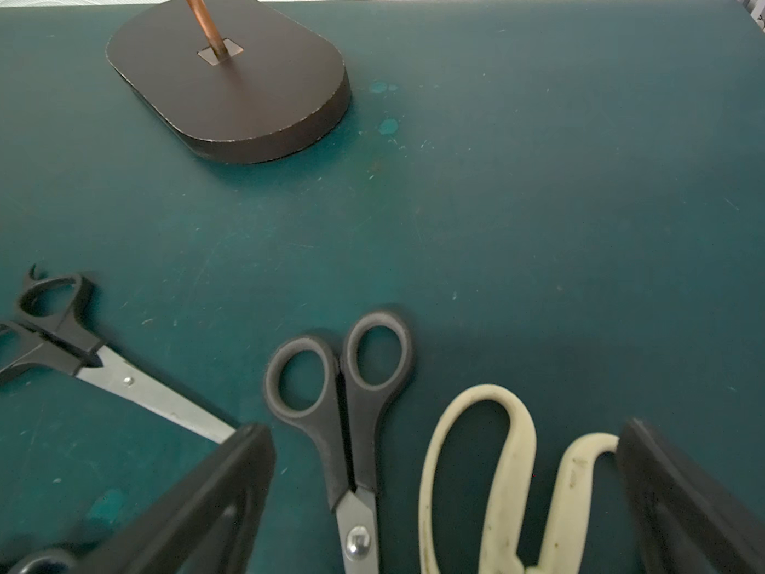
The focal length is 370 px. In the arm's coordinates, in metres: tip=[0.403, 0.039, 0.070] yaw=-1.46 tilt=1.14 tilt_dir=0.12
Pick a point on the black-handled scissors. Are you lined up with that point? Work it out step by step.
Black-handled scissors: pixel (354, 504)
Where the gripper would land if it went straight down: (431, 483)
Gap right in the image ≈ -0.029 m
Gap up in the image ≈ -0.005 m
Image right, in the arm's axes = (cos(yaw), sin(yaw)) = (cos(-1.46), sin(-1.46)) = (0.111, -0.994)
Image up, in the arm's axes = (-sin(yaw), cos(yaw)) = (0.994, 0.111)
Move = gap right × image right + gap up × image up = -0.029 × (0.111, -0.994) + (-0.005) × (0.994, 0.111) = (-0.008, 0.028) m
Goal = tip + move = (0.403, 0.039) + (-0.008, 0.028) = (0.395, 0.067) m
Distance to move = √((-0.008)² + 0.028²) = 0.029 m
Lined up (within 0.02 m)? 0.029 ≥ 0.02, so no
